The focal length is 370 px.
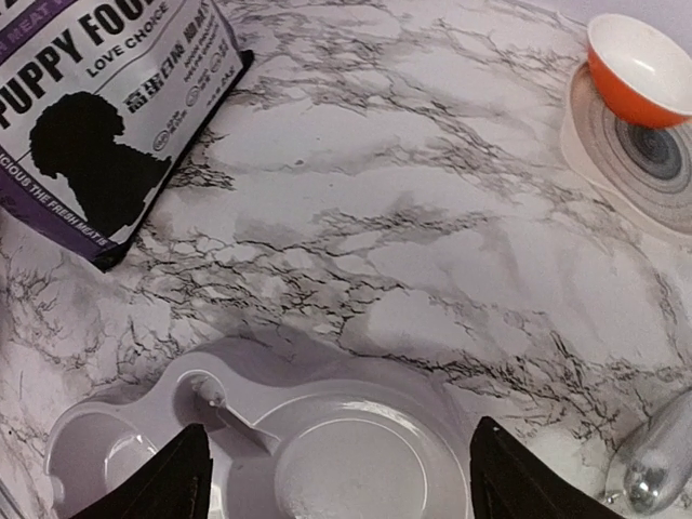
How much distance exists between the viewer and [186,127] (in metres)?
0.269

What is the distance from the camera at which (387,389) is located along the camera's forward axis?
173 mm

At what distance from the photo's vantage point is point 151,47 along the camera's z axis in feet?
0.592

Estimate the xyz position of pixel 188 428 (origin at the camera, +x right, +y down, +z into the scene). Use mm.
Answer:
(-39, 45, 86)

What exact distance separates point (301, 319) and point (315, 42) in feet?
0.876

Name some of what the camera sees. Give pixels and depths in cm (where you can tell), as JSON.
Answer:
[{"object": "feeder", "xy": [325, 455], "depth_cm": 20.2}, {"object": "round plate", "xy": [638, 162], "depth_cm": 22.5}, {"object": "orange bowl", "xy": [638, 65]}]

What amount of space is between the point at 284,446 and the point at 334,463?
0.104ft

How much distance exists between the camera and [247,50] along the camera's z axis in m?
0.342

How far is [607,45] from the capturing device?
0.223 metres

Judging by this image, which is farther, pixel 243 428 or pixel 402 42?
pixel 402 42

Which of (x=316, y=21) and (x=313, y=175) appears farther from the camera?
(x=316, y=21)

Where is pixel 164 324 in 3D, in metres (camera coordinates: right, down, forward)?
(-0.129, 0.051, 0.256)

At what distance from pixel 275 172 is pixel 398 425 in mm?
201

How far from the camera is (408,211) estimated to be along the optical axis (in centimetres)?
25.4

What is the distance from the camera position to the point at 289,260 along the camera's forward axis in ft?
0.840

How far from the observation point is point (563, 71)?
0.901 ft

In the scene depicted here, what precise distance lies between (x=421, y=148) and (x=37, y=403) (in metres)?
0.408
